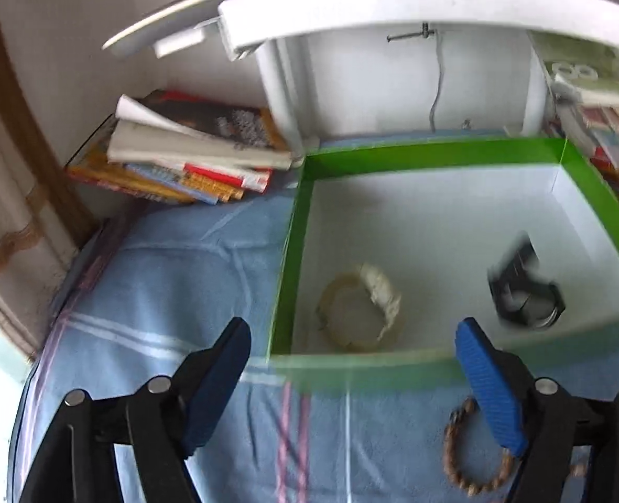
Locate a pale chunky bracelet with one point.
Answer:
(362, 304)

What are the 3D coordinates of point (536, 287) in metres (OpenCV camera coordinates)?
(0.162, 0.029, 0.190)

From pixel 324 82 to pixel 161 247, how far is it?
312 mm

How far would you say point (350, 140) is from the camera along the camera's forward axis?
456mm

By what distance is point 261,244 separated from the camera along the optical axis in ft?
1.085

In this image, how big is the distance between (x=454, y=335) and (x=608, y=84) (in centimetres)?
23.8

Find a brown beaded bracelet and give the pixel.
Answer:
(462, 448)

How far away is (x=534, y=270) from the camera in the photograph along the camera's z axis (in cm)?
22.9

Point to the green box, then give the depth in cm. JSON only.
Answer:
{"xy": [609, 212], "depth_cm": 18.3}

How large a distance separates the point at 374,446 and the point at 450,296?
13.1 cm

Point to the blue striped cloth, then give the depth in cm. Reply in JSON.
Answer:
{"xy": [184, 281], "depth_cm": 32.0}

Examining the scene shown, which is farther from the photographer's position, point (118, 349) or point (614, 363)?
point (118, 349)

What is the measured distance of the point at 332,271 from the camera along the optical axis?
0.901 ft

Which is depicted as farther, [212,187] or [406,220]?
[212,187]

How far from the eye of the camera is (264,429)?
208mm

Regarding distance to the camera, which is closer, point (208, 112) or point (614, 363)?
point (614, 363)

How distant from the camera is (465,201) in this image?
0.300 m

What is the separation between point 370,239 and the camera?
298mm

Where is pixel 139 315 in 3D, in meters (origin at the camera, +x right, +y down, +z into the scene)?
(-0.181, 0.068, 0.303)

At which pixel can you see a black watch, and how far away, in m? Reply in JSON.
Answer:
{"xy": [528, 291], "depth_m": 0.193}

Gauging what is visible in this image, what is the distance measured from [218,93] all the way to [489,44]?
0.401 metres

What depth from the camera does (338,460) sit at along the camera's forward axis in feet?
0.599
